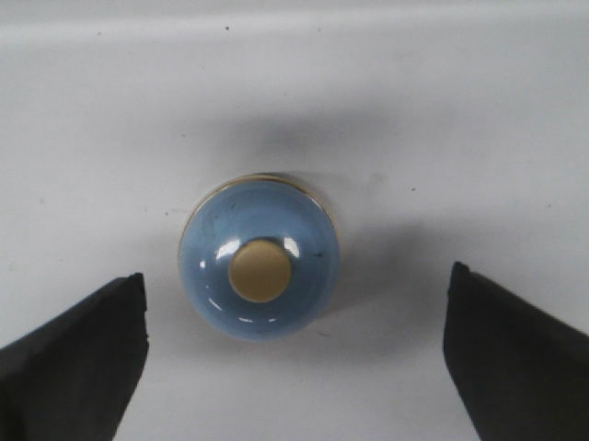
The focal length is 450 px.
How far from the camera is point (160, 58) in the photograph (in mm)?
187

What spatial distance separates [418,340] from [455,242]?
0.149 ft

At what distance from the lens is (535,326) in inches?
3.08

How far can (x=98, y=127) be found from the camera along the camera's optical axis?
18.5 centimetres

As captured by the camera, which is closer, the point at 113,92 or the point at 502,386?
the point at 502,386

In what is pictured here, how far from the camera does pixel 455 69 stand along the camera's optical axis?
0.197 m

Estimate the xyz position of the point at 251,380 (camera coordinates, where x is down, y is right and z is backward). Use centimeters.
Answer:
(7.6, -1.8, -19.0)

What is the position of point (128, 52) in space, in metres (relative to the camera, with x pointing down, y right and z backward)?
(-0.060, -0.068, -0.186)

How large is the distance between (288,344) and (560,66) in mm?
170

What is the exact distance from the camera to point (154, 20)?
0.187m

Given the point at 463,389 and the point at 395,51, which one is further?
the point at 395,51

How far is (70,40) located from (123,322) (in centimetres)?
13.8

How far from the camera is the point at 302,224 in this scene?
0.508ft

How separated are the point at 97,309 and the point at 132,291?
0.015 m

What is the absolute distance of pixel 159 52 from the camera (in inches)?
7.38

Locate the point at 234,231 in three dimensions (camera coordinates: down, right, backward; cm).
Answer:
(1.0, -2.1, -15.2)

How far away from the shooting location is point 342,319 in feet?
0.636

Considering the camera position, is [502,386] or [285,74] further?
[285,74]

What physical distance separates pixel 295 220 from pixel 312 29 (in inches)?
3.49

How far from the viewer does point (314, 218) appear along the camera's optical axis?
0.520 feet

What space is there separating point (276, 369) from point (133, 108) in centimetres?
12.4
